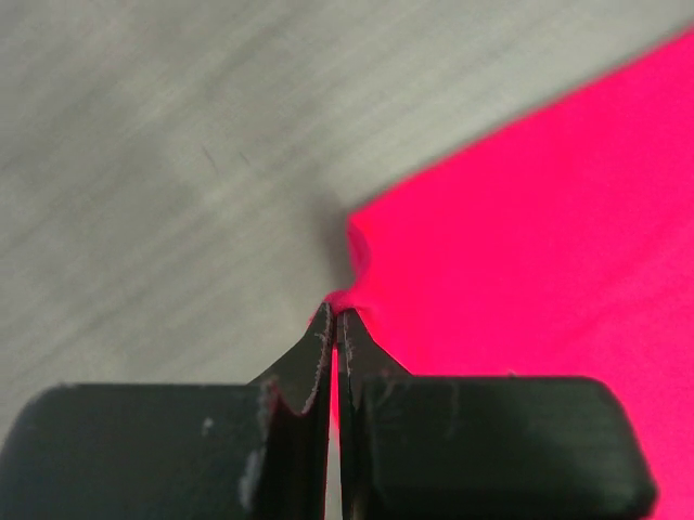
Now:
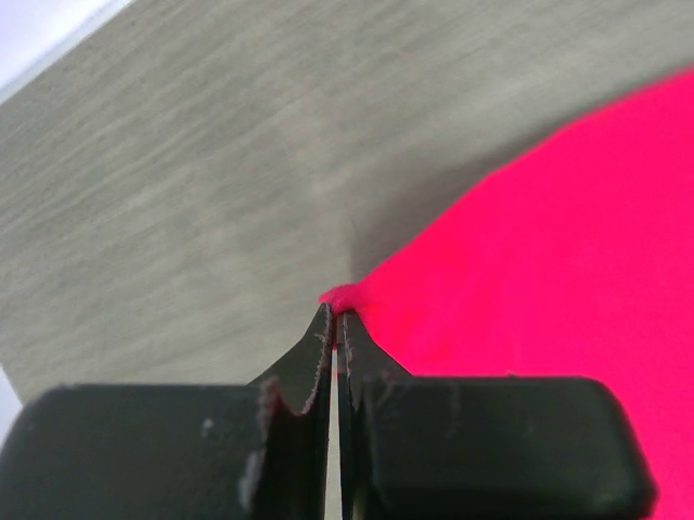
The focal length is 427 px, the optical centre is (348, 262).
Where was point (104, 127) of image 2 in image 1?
out of view
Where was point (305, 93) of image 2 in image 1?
out of view
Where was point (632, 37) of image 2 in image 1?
out of view
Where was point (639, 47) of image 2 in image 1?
out of view
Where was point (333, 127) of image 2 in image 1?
out of view
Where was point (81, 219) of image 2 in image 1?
out of view
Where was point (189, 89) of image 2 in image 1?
out of view
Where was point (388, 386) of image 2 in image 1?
on the gripper
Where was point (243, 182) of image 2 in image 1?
out of view
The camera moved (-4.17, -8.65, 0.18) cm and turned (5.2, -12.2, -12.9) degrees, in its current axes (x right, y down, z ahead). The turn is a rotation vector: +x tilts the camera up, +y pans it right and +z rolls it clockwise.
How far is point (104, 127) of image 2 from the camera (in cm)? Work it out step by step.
Match in image 1: out of view, so can't triangulate
Estimated depth: about 21.5 cm
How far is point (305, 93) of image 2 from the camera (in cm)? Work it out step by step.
Match in image 1: out of view, so can't triangulate
Estimated depth: about 18.3 cm
